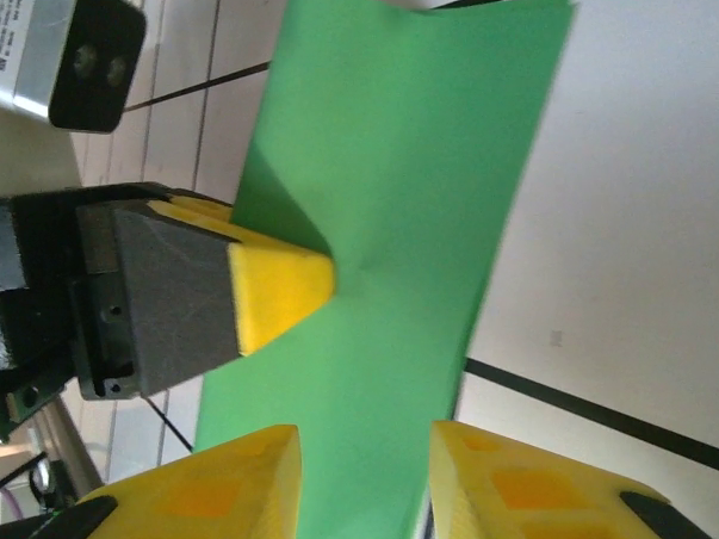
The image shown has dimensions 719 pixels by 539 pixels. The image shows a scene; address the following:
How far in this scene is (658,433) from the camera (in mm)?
93

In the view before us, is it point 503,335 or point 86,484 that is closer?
point 503,335

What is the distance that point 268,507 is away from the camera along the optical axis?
2.59 inches

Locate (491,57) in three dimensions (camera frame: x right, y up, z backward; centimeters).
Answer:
(3.6, 5.7, -12.8)

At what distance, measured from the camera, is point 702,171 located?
0.091 m

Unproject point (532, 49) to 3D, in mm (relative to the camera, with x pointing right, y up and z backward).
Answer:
(44, 56, -119)

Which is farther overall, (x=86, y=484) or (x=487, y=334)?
(x=86, y=484)

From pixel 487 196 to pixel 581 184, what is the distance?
0.081 feet

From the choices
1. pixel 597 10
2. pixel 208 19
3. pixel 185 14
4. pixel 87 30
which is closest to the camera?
pixel 597 10

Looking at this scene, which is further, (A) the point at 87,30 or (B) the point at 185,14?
(B) the point at 185,14

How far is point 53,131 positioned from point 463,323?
148 millimetres

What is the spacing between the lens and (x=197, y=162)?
273 millimetres

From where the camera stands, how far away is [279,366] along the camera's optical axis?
0.190 m

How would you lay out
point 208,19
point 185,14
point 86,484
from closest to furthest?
1. point 208,19
2. point 185,14
3. point 86,484

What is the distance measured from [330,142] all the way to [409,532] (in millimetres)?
123

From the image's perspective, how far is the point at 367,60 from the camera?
15.3 centimetres

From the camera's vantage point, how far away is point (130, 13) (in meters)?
0.147

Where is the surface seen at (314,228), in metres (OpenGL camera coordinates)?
(-0.016, 0.014, -0.162)

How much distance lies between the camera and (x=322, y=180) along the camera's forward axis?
159mm

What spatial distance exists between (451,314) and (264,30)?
171 millimetres

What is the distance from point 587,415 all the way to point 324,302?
3.41 inches

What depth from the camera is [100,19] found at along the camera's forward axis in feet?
0.442
